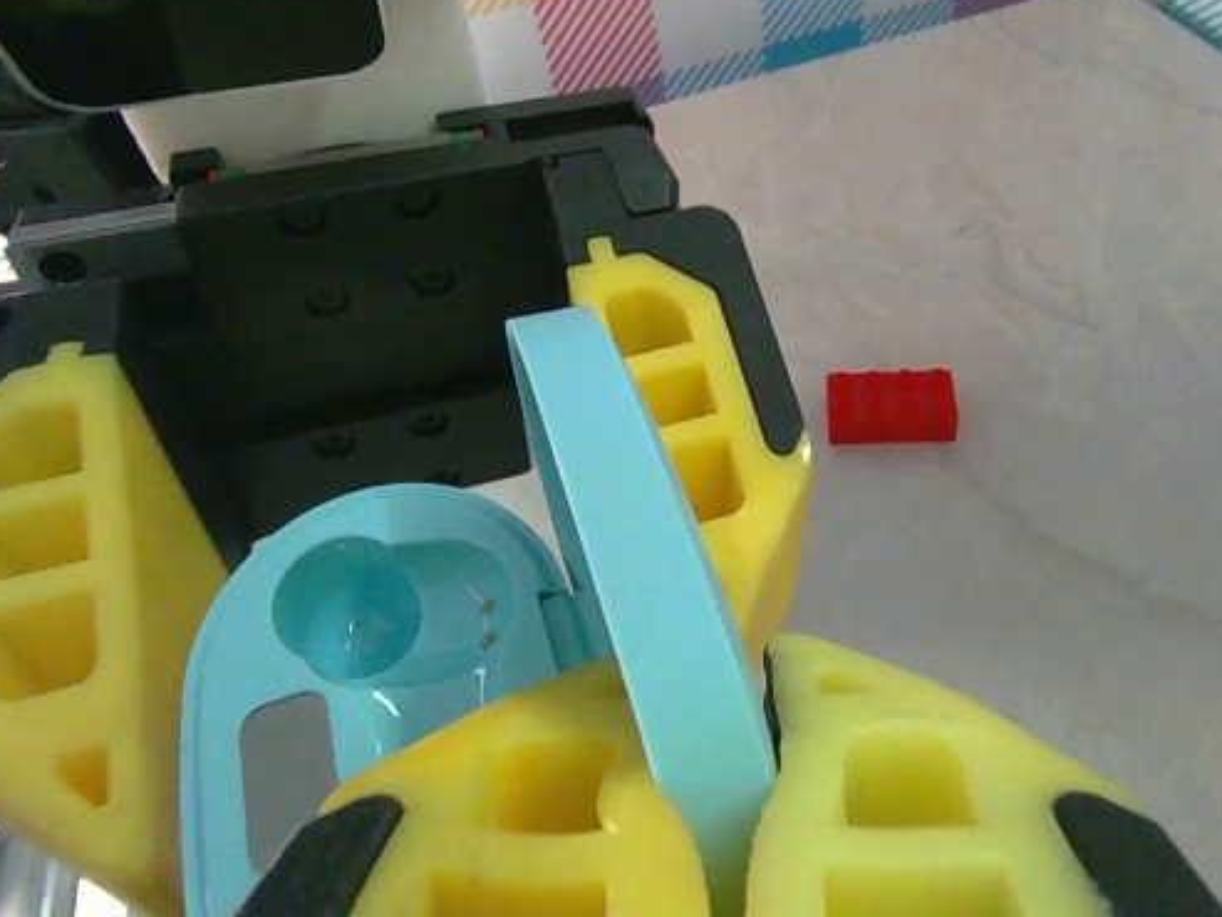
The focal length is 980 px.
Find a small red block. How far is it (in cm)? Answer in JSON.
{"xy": [873, 407], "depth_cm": 48.1}
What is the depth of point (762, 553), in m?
0.115
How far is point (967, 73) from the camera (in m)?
0.713
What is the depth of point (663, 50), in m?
0.765
